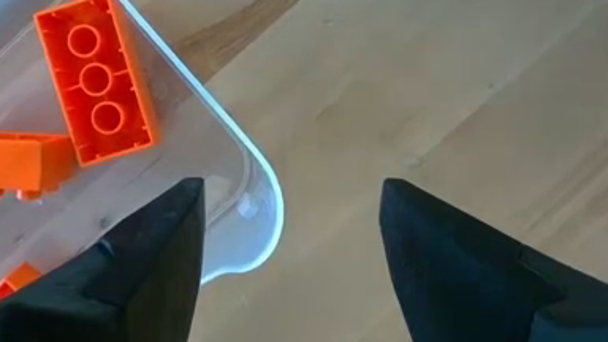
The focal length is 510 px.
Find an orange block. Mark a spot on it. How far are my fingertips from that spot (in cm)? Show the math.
Where the fingertips would meet: at (303, 205), depth ≈ 11.0 cm
Orange block: at (84, 26), depth ≈ 20.5 cm
Ahead = object depth − fingertip depth = 20.5 − 11.0 = 9.5 cm
Right of the fingertips ≈ -7.8 cm
Down from the fingertips ≈ -5.5 cm
Total distance = √(ahead² + right² + down²) = √(9.5² + (-7.8)² + (-5.5)²) = 13.5 cm
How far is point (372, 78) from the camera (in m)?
0.225
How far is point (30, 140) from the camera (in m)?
0.196
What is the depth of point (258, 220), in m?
0.221
